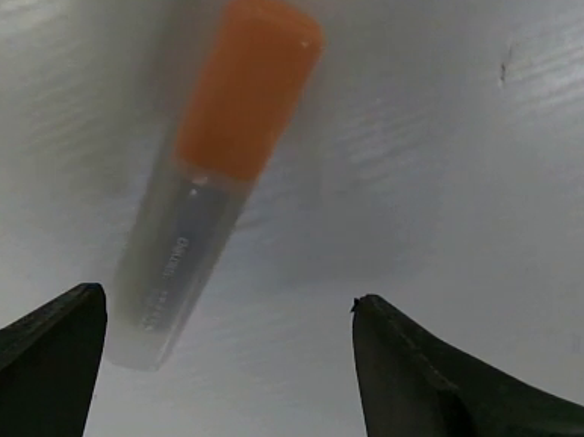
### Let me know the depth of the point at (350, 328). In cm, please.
19.9 cm

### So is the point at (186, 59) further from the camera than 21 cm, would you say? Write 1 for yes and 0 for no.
0

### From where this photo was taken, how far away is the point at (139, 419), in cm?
21.3 cm

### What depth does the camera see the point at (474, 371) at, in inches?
3.7 in

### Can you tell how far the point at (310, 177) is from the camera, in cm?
16.8 cm

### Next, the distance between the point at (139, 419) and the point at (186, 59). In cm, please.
13.5 cm

